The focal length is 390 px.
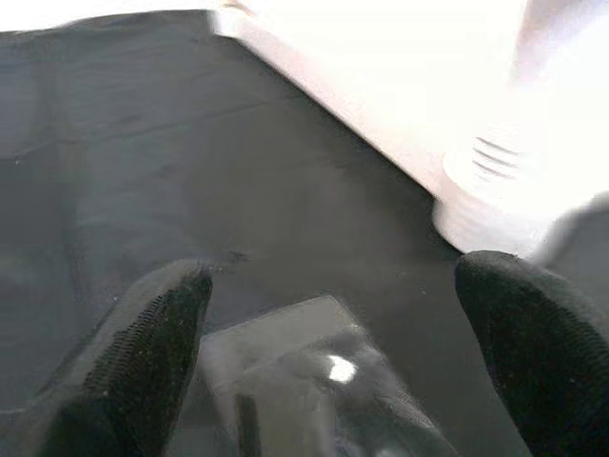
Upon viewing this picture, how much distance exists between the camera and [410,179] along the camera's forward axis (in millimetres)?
255

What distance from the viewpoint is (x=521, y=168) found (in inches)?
6.61

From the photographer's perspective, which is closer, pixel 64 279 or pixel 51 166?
pixel 64 279

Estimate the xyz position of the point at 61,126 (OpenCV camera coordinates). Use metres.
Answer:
(-0.205, -0.086, 0.323)

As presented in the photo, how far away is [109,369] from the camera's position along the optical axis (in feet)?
0.199

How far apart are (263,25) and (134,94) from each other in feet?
0.486

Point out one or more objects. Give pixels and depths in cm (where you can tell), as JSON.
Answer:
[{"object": "bag", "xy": [314, 372]}, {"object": "socket", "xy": [495, 205], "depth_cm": 17.8}]

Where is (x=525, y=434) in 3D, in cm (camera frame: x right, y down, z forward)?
(4.2, 4.0, 7.4)

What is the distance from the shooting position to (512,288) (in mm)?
80

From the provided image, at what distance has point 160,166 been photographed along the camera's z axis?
0.275 meters

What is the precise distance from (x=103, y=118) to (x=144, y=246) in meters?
0.179

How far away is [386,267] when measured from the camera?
0.663 ft

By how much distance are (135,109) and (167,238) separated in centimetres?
18.3

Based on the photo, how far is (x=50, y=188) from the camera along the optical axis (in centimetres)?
25.7

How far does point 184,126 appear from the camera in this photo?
0.319 m

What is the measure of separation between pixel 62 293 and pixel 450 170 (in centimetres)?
20.2

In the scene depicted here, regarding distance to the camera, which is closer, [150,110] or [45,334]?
[45,334]

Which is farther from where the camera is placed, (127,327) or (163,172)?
(163,172)
